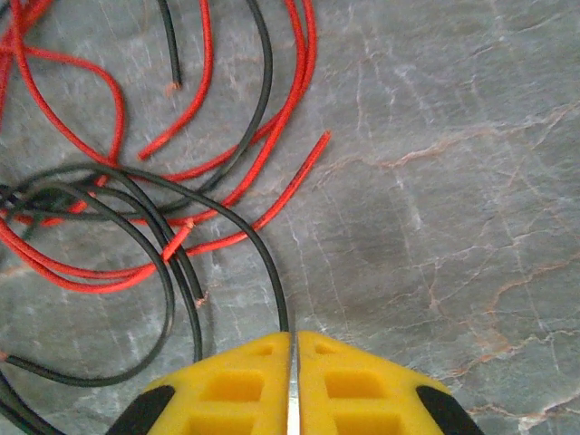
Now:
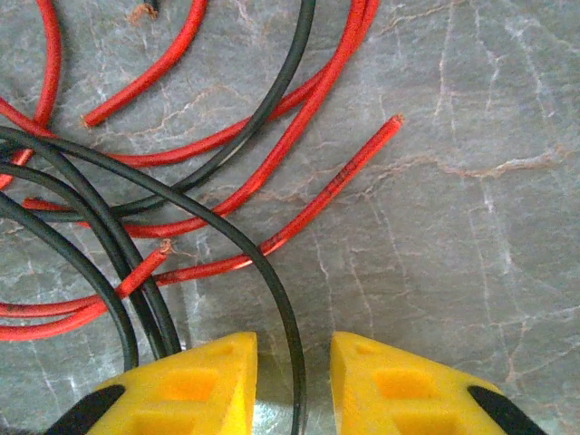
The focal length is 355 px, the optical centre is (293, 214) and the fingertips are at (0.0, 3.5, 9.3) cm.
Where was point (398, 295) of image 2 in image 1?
[347, 252]
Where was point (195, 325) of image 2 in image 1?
[212, 286]
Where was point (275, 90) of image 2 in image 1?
[253, 123]
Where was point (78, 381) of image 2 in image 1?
[134, 334]
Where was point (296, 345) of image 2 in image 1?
[280, 295]
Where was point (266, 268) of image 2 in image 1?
[257, 241]
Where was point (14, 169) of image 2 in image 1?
[97, 188]
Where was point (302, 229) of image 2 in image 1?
[279, 212]
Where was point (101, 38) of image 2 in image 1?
[148, 106]
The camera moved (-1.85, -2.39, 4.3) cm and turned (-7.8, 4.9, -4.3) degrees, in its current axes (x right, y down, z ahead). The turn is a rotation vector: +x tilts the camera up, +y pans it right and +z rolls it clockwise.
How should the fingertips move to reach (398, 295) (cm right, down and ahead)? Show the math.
Match in image 1: (347, 252)
Lens distortion: small
Without the rotation = (347, 252) rotated by (7.8, -4.9, 4.3) degrees = (315, 206)
Disparity in y = 206 - 295 = -89 px
Pixels from centre = 206 - 214 = -8 px
Depth = (focal length × move down - pixels from centre × move ahead) / disparity = (355 × (-2.39) - (-8) × 4.3) / (-89) = (-848.45 - (-34.4)) / (-89) = -814.05 / (-89) = 9.1 cm
Right of the camera = (x - centre x) × depth / focal length = (398 - 293) × 9.1 / 355 = 2.7 cm
Down from the camera = (y - centre y) × depth / focal length = (295 - 214) × 9.1 / 355 = 2.1 cm
Offset = (right, down, depth) - fingertips = (2.7, 2.1, 9.1) - (0.0, 3.5, 9.3) = (2.7, -1.4, -0.2) cm
Would closing now pinch that exact spot? maybe
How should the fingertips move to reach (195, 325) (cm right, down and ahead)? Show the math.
Match in image 1: (212, 286)
Lens distortion: small
Without the rotation = (212, 286) rotated by (7.8, -4.9, 4.3) degrees = (178, 230)
Disparity in y = 230 - 325 = -95 px
Pixels from centre = 230 - 214 = 16 px
Depth = (focal length × move down - pixels from centre × move ahead) / disparity = (355 × (-2.39) - 16 × 4.3) / (-95) = (-848.45 - 68.8) / (-95) = -917.25 / (-95) = 9.7 cm
Right of the camera = (x - centre x) × depth / focal length = (195 - 293) × 9.7 / 355 = -2.7 cm
Down from the camera = (y - centre y) × depth / focal length = (325 - 214) × 9.7 / 355 = 3.0 cm
Offset = (right, down, depth) - fingertips = (-2.7, 3.0, 9.7) - (0.0, 3.5, 9.3) = (-2.7, -0.5, 0.4) cm
Would closing now pinch that exact spot? maybe
